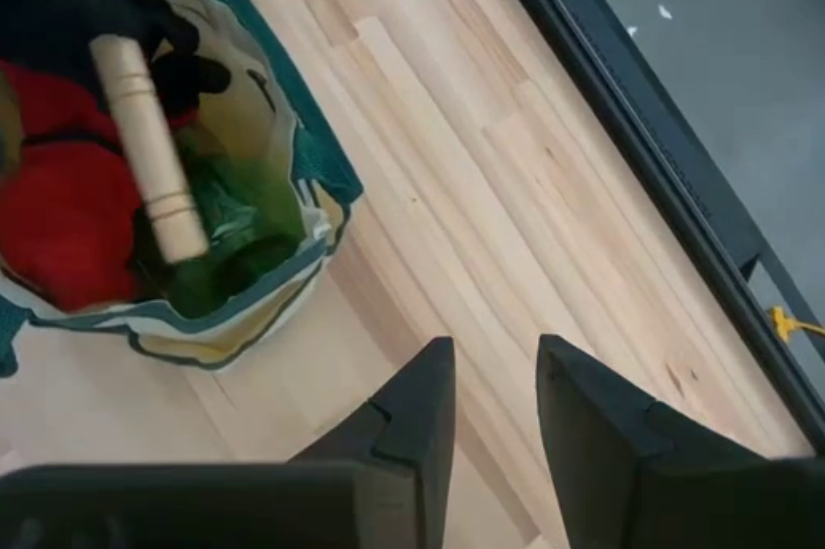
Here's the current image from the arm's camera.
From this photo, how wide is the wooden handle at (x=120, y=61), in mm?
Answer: around 19 millimeters
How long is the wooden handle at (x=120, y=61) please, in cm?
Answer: around 9.7 centimeters
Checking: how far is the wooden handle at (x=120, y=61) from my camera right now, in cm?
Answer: around 21.5 centimeters
